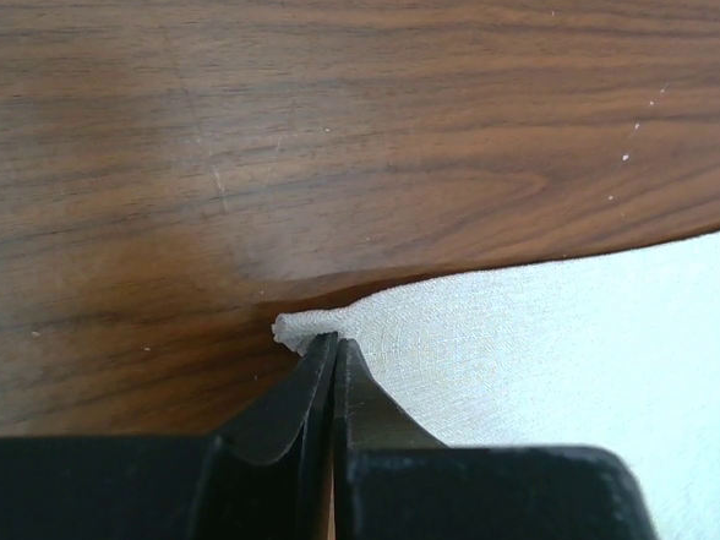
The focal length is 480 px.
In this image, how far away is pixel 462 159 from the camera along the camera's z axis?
16.4 cm

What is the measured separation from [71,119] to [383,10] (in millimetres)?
90

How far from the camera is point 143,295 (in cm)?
12.7

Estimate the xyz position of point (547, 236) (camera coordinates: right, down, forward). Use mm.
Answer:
(76, -13, 191)

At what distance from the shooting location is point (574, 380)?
21.5 cm

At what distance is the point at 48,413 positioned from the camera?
0.12 meters

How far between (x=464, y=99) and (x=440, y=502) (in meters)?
0.15

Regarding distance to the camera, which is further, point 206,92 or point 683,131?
point 683,131

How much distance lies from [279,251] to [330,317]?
0.03 metres

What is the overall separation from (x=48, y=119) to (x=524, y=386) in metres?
0.19

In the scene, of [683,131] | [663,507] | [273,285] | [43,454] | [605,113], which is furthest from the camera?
[663,507]

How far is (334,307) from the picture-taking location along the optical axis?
154 mm

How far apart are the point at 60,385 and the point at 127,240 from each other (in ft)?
0.13

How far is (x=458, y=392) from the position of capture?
7.24 inches

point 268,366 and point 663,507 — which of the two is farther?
point 663,507

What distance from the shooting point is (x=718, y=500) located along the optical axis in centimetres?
30.8

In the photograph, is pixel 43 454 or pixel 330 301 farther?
pixel 330 301

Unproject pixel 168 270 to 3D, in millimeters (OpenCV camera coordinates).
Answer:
(-51, 0, 128)

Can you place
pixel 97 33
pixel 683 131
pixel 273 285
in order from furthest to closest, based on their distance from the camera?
pixel 683 131, pixel 273 285, pixel 97 33

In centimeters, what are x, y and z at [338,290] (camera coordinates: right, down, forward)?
(-0.7, 0.7, 15.3)

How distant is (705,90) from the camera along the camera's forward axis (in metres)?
0.22

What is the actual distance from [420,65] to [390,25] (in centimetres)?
1.5

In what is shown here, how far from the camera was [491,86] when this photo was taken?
0.16m
